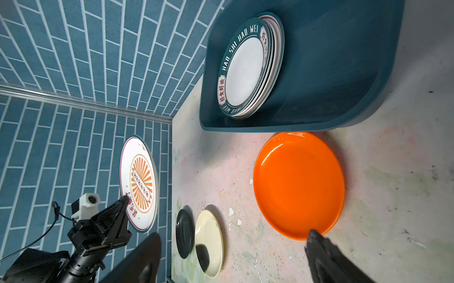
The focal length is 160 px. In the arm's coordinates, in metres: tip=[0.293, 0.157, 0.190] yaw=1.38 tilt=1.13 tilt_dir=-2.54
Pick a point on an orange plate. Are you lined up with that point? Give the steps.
Orange plate: pixel (298, 186)
Where the gripper would land if it went straight down: (352, 211)
Offset right in the picture ≈ -0.063 m
Offset up in the picture ≈ 0.027 m
Picture right, in the arm's axes = (cos(yaw), sin(yaw)) = (cos(1.38), sin(1.38)) = (0.190, 0.982)
Picture up, in the arm's axes = (-sin(yaw), cos(yaw)) = (-0.982, 0.190)
Move = offset right × picture right + offset up × picture up = -0.063 × (0.190, 0.982) + 0.027 × (-0.982, 0.190) = (-0.038, -0.057) m
Target = tip + move = (0.293, 0.157) + (-0.038, -0.057) = (0.255, 0.100) m
Distance to move = √((-0.038)² + (-0.057)²) = 0.069 m
Lined up (within 0.02 m)? 0.069 ≥ 0.02, so no
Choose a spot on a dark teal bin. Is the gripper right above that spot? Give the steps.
Dark teal bin: pixel (331, 61)
Where the gripper would land if it went straight down: (352, 211)
Offset right in the picture ≈ 0.008 m, ignoring height (the point only appears left of the landing spot because of the viewpoint)
Offset up in the picture ≈ 0.187 m
Picture right, in the arm's axes = (cos(yaw), sin(yaw)) = (cos(1.38), sin(1.38)) = (0.190, 0.982)
Picture up, in the arm's axes = (-sin(yaw), cos(yaw)) = (-0.982, 0.190)
Move = offset right × picture right + offset up × picture up = 0.008 × (0.190, 0.982) + 0.187 × (-0.982, 0.190) = (-0.182, 0.043) m
Target = tip + move = (0.293, 0.157) + (-0.182, 0.043) = (0.111, 0.200) m
Distance to move = √((-0.182)² + 0.043²) = 0.187 m
Lined up (within 0.02 m)? 0.187 ≥ 0.02, so no
